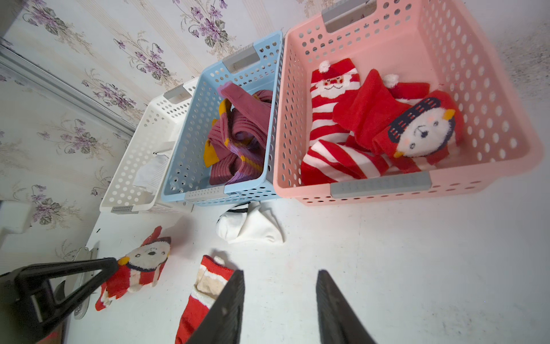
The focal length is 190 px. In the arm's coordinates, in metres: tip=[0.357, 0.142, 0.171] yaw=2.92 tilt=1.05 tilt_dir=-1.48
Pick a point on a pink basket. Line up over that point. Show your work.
Pink basket: at (421, 39)
Going straight down, the gripper lands at: (345, 284)
Gap right in the image ≈ 0.168 m
Gap up in the image ≈ 0.314 m
Image right, in the arm's axes = (cos(yaw), sin(yaw)) = (cos(2.92), sin(2.92)) = (-0.976, 0.220)
Image up, in the arm's axes = (-sin(yaw), cos(yaw)) = (-0.220, -0.976)
Move = gap right × image right + gap up × image up = 0.168 × (-0.976, 0.220) + 0.314 × (-0.220, -0.976) = (-0.233, -0.270) m
New position = tip + move = (0.357, 0.142) + (-0.233, -0.270) = (0.124, -0.128) m
Distance to move = √((-0.233)² + (-0.270)²) = 0.357 m
Lined up before the move (within 0.02 m)? 0.357 ≥ 0.02, so no
